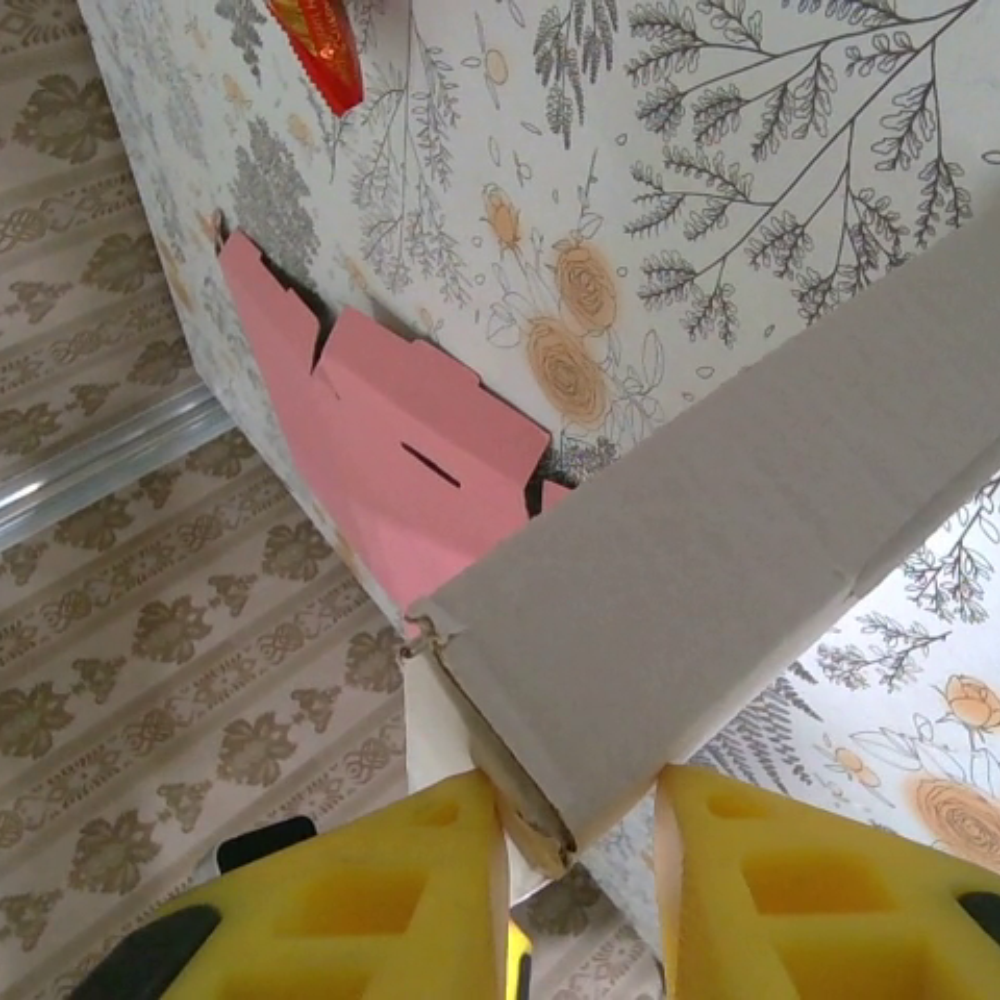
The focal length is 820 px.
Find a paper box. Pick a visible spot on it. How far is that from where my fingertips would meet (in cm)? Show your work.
Where the fingertips would meet: at (587, 809), depth ≈ 9.3 cm
Paper box: at (596, 646), depth ≈ 8.6 cm
Forward = object depth - fingertip depth = 8.6 - 9.3 = -0.7 cm
Right of the fingertips ≈ 0.1 cm
Down from the fingertips ≈ -2.0 cm
Distance = √(forward² + right² + down²) = √((-0.7)² + 0.1² + (-2.0)²) = 2.1 cm
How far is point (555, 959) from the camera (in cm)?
72.5
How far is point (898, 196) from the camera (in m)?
0.16
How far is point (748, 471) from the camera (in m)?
0.10
